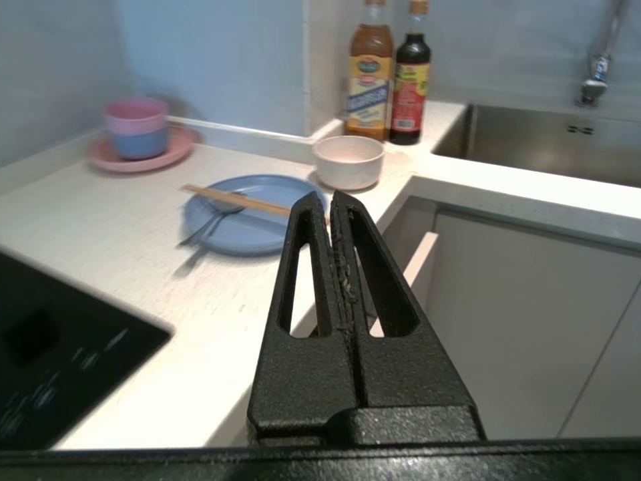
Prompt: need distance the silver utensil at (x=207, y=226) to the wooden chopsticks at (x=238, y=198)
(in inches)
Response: 2 in

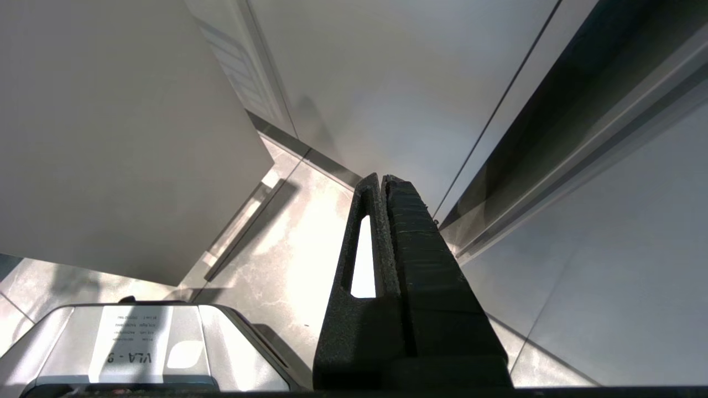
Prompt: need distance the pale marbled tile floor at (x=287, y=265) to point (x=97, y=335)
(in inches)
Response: 14 in

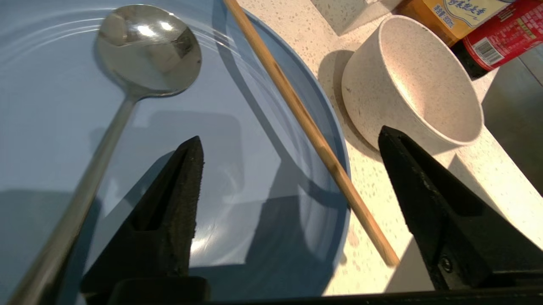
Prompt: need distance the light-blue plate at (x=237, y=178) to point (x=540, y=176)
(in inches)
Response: 33 in

